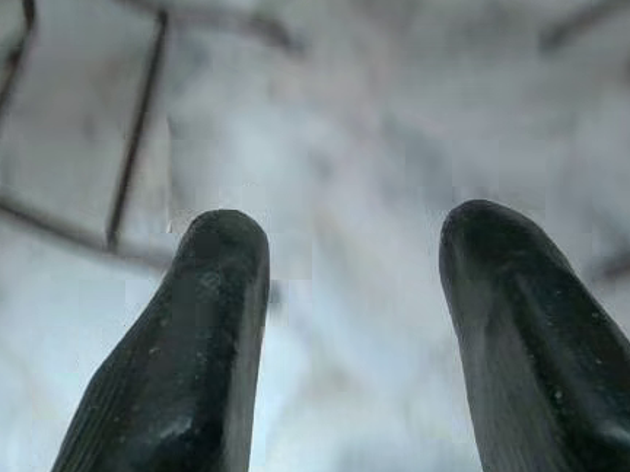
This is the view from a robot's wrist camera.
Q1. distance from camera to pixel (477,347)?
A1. The camera is 0.085 m from pixel (477,347).

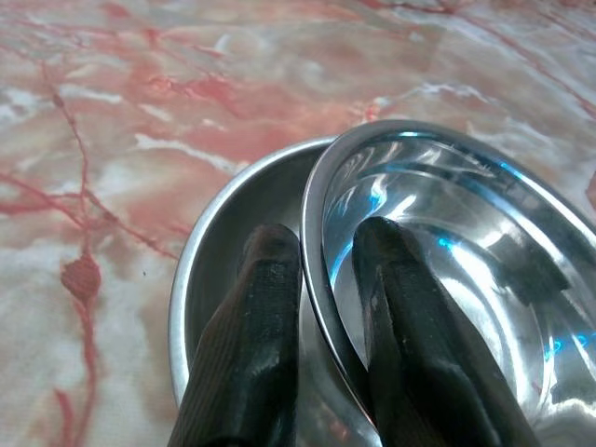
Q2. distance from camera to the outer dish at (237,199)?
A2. The camera is 0.169 m from the outer dish at (237,199).

